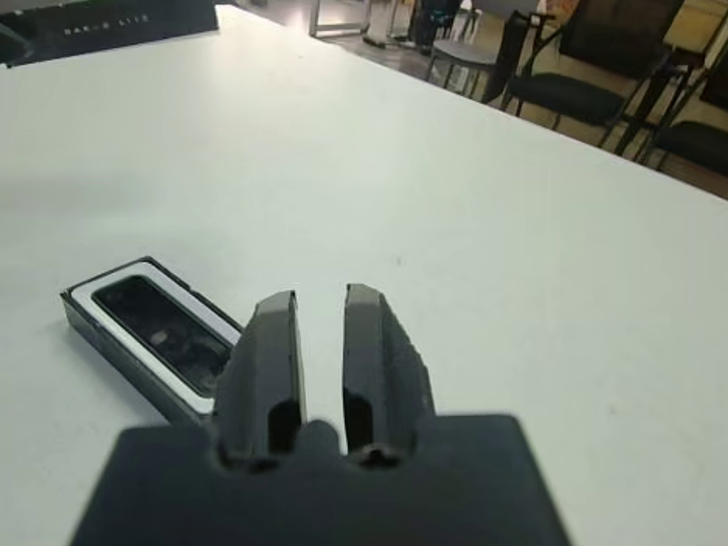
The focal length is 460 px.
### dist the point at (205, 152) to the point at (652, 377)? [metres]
Approximately 0.368 metres.

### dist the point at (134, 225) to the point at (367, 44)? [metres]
Approximately 3.899 metres.

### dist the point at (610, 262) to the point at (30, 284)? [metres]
Approximately 0.394 metres.

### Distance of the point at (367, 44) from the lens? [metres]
Approximately 3.785 metres.

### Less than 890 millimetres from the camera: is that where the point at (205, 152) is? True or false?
True.

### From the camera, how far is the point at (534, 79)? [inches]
Approximately 87.6 inches.

